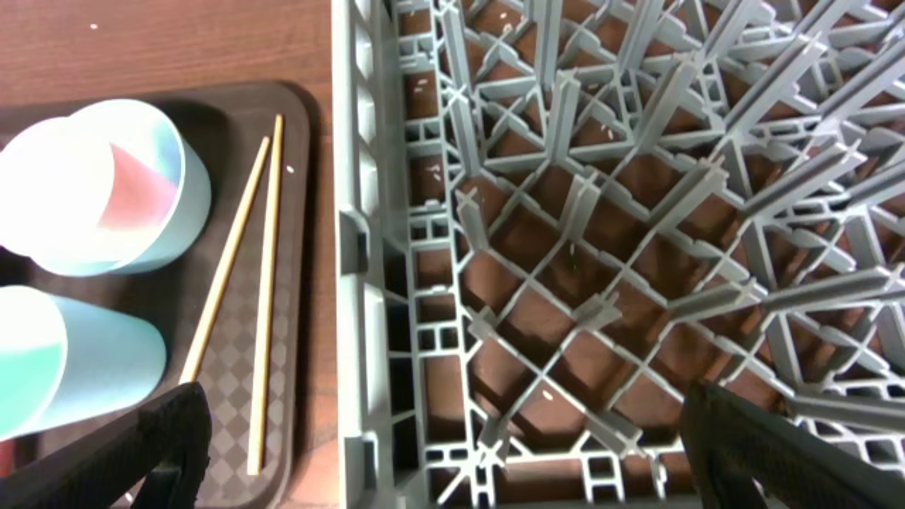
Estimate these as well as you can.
how much left or right till im lined up with the light-blue cup at x=82, y=354
No need to be exact.
Answer: 19 cm to the left
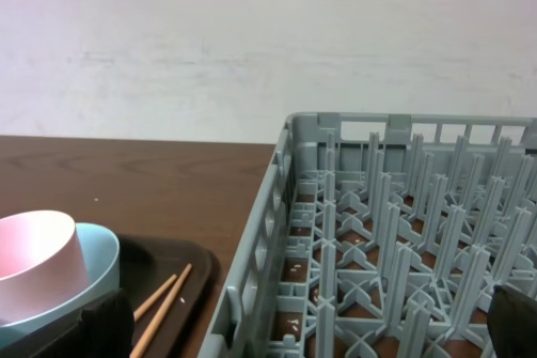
how much left or right till im lined up with the light-blue bowl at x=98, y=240
No need to be exact.
Answer: 20 cm to the left
